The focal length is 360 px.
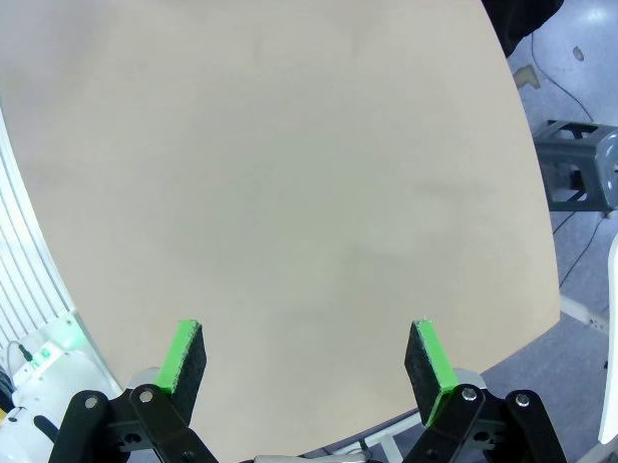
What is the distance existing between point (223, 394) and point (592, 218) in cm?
183.2

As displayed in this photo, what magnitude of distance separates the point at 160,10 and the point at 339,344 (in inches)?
16.98

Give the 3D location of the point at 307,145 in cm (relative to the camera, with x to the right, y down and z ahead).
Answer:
(-0.2, -8.8, 36.5)

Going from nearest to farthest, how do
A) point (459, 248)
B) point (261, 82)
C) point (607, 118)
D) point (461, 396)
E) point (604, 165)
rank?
1. point (461, 396)
2. point (261, 82)
3. point (459, 248)
4. point (604, 165)
5. point (607, 118)

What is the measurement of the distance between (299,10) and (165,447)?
1.299ft

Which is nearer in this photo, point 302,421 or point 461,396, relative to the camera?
point 461,396

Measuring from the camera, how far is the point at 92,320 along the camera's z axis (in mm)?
365

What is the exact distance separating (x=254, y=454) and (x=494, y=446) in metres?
0.429

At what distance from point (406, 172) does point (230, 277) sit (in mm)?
222

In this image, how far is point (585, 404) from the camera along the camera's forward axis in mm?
1673

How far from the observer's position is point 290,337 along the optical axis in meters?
0.397

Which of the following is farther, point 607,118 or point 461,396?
point 607,118

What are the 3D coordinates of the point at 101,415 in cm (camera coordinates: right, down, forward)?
(-5.6, 4.9, 7.7)

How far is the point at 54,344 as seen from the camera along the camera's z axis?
0.475m

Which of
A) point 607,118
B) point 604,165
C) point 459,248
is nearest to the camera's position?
point 459,248

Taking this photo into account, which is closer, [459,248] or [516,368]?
[459,248]

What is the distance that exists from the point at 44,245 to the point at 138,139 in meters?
0.291

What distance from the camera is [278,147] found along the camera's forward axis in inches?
14.26

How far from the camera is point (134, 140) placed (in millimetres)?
341

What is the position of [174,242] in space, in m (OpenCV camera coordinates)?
(-0.142, 0.011, 0.364)

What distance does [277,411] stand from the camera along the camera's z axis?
41.2cm

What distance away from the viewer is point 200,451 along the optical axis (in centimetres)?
7.0

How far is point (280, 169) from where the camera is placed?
36.6 centimetres
